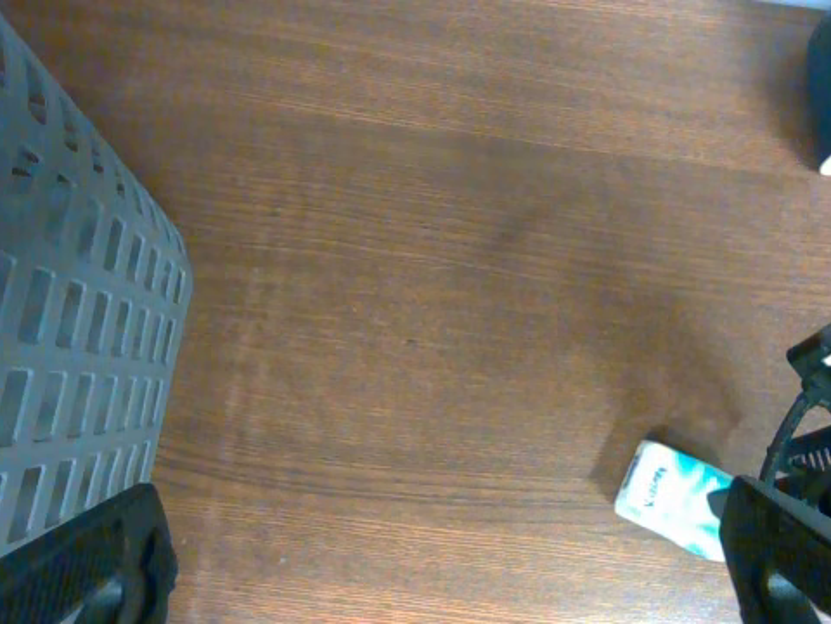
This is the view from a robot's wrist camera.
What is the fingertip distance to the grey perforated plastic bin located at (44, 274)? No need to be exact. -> 20 cm
